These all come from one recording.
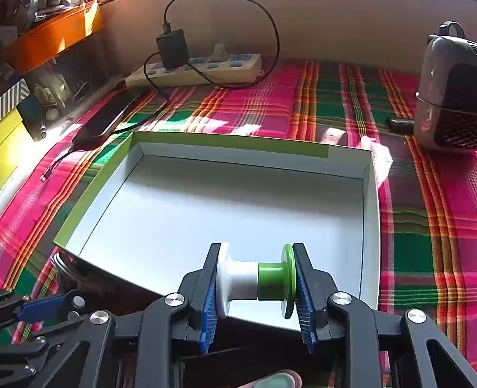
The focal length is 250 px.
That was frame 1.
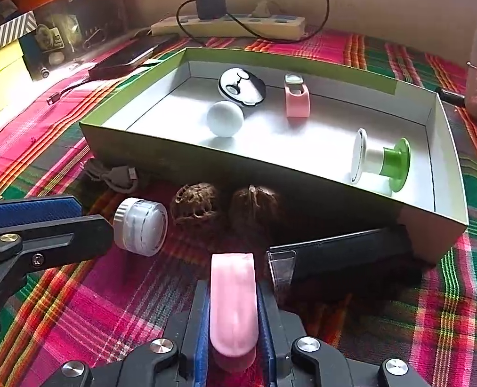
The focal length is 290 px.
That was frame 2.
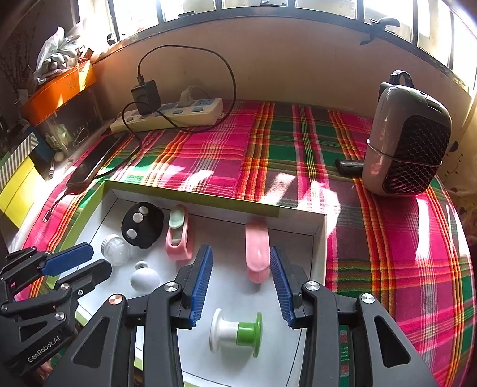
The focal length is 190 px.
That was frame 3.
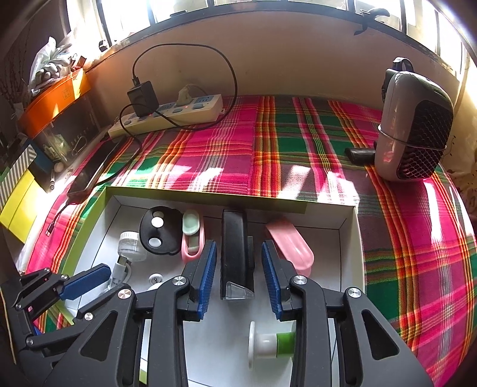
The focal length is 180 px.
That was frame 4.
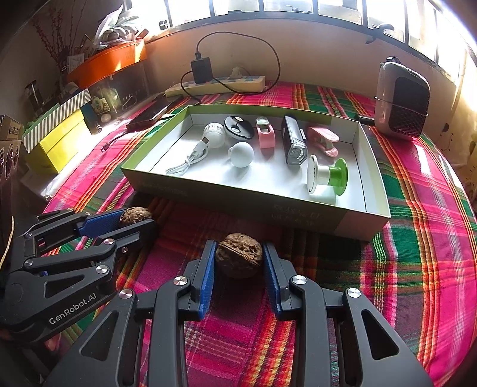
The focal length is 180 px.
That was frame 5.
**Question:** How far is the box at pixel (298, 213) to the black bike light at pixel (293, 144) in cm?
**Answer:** About 7.8 cm

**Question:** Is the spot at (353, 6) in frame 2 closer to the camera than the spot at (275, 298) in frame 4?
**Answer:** Nope

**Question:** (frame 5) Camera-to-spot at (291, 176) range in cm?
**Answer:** About 17.4 cm

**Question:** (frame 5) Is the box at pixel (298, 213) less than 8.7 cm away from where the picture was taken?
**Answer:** Nope

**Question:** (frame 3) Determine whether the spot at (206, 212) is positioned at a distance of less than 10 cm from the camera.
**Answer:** Nope

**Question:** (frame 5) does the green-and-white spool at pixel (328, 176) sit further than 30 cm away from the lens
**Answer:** Nope

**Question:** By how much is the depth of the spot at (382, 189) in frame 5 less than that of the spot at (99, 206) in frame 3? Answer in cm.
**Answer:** 7.2 cm

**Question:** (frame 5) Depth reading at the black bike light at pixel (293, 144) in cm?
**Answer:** About 16.5 cm

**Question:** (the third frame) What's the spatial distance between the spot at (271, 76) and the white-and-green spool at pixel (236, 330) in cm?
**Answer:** About 41.4 cm

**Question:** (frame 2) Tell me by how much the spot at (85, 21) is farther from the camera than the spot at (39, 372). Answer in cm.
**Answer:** About 34.3 cm

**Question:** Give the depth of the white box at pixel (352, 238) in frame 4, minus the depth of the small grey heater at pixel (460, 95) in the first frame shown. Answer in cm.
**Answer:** -5.0 cm

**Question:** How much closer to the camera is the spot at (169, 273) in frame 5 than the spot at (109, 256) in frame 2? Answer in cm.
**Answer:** 2.0 cm

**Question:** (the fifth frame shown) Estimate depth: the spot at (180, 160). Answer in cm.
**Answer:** About 21.0 cm

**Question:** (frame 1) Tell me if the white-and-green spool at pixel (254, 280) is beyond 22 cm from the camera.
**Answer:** Nope

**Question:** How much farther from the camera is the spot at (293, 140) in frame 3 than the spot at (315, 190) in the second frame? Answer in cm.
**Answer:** 13.8 cm

